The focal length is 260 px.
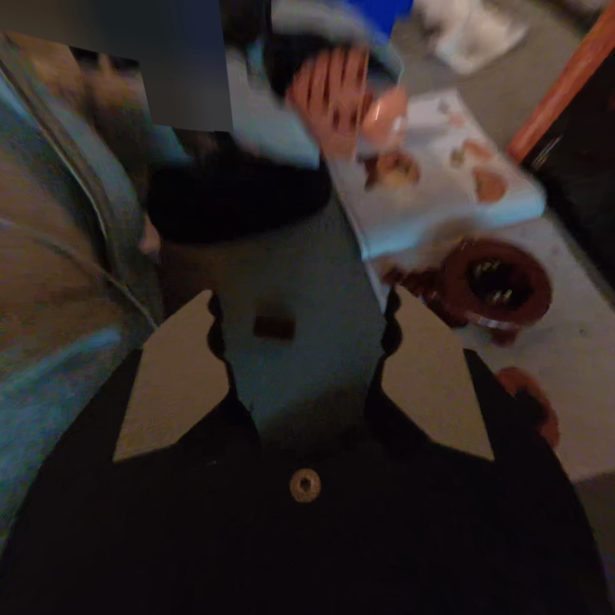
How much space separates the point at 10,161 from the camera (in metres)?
0.11

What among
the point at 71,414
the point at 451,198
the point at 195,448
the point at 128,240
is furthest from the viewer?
the point at 451,198

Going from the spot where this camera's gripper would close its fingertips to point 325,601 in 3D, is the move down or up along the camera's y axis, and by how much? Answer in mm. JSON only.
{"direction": "down", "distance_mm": 53}

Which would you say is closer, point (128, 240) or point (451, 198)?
point (128, 240)

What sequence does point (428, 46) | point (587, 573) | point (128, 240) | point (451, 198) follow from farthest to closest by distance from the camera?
1. point (428, 46)
2. point (451, 198)
3. point (128, 240)
4. point (587, 573)

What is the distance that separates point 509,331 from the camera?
0.623 feet

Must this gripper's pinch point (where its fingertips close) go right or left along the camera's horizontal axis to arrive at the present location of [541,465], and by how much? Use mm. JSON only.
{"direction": "right", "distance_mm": 52}

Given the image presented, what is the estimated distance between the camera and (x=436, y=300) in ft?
0.70

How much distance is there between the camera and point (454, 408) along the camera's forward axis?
68 mm

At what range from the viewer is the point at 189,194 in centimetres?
25.6

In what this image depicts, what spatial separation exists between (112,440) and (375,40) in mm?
202

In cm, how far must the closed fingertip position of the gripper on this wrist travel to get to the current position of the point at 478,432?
10.0

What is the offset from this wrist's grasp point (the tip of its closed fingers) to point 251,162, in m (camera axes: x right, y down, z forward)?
(-0.057, -0.139, 0.122)

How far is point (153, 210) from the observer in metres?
0.25

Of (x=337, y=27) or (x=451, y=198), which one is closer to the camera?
(x=337, y=27)

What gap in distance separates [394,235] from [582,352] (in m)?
0.17

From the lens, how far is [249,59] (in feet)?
0.55

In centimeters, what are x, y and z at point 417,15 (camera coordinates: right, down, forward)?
(16.1, -42.4, 37.5)

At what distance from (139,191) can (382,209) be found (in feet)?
0.81

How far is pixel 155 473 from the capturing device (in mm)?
55

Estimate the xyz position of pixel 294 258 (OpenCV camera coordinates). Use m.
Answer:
(-0.012, -0.045, 0.239)

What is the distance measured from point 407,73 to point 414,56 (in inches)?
1.53

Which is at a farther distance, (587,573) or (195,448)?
(195,448)

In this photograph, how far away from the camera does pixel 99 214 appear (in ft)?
0.45

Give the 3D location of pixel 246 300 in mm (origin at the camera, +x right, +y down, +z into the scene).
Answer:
(-53, -6, 226)

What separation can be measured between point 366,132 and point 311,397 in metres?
0.28

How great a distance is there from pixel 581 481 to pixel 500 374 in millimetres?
76
